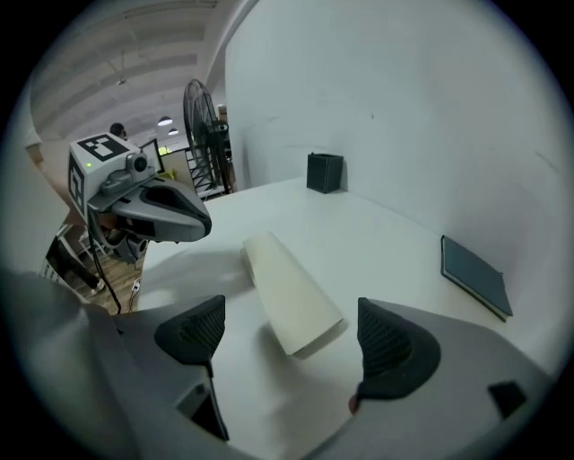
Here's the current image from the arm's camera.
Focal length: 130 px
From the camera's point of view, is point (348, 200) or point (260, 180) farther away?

point (260, 180)

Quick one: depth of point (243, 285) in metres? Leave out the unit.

0.185

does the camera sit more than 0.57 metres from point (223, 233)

no

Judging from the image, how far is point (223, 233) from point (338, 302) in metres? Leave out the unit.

0.257

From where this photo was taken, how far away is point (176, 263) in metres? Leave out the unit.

0.209

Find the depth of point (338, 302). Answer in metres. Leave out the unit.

0.163

